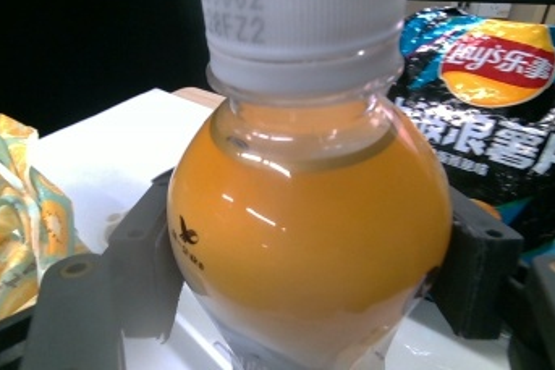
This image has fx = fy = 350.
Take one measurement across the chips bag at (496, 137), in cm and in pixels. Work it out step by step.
Real size ≈ 11.0 cm
Edge pixels: (487, 203), (514, 21)
Size in the image = √((514 − 487)² + (203 − 21)²) = 184 px
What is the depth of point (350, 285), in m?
0.060
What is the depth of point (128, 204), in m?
0.382
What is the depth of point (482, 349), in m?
0.217
